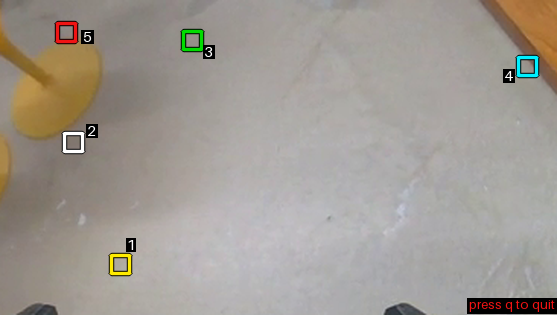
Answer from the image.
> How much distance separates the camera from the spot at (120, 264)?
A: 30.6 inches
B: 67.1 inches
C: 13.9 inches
C
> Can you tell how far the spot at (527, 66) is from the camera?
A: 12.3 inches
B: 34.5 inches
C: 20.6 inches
A
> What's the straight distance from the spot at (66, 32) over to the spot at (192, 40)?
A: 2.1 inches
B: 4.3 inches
B
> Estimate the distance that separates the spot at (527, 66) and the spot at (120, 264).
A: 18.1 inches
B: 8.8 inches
B
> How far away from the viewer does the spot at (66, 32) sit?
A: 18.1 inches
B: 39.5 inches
A
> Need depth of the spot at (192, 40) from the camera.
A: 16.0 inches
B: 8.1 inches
A
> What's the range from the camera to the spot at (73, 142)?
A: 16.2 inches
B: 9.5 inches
A
